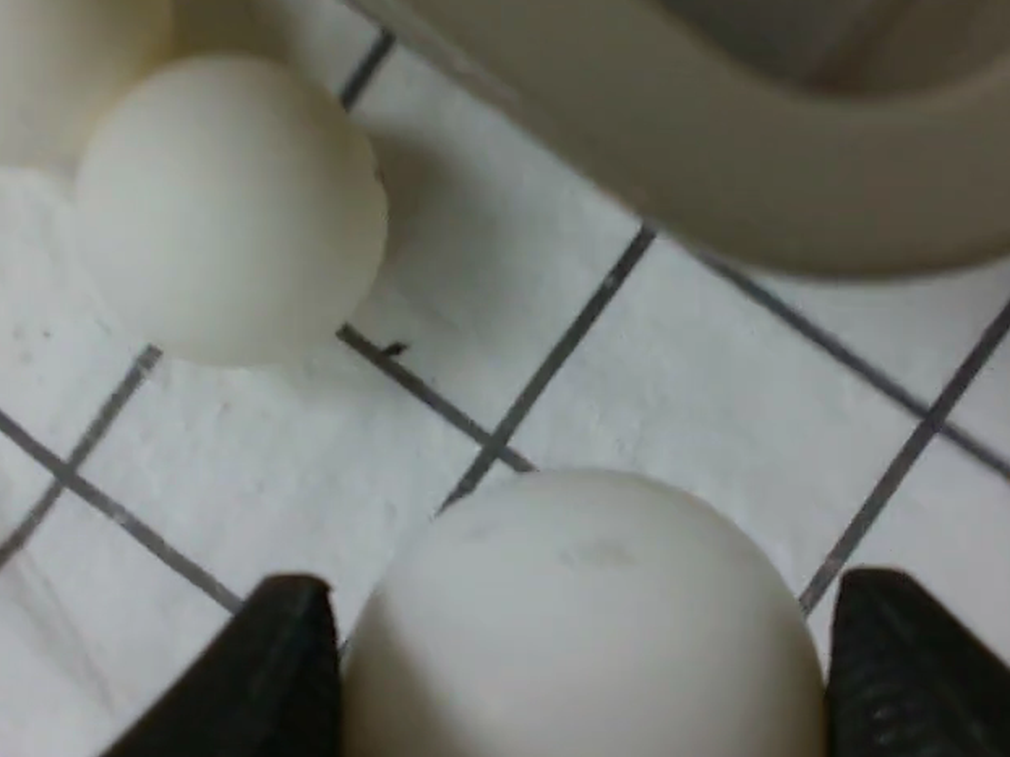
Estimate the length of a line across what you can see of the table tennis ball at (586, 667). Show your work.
Actual size ≈ 3.5 cm
Edge pixels: (346, 667), (819, 667)
Size in the image = 819 − 346 = 473 px
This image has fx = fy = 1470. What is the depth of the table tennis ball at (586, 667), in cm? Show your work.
Distance from the camera = focal length × actual size ÷ size in the image = 1470 × 3.5 ÷ 473 = 10.9 cm
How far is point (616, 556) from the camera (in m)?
0.107
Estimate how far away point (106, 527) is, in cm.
19.8
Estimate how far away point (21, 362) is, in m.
0.200
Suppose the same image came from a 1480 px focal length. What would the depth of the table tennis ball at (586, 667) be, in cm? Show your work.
Distance from the camera = focal length × actual size ÷ size in the image = 1480 × 3.5 ÷ 473 = 11.0 cm
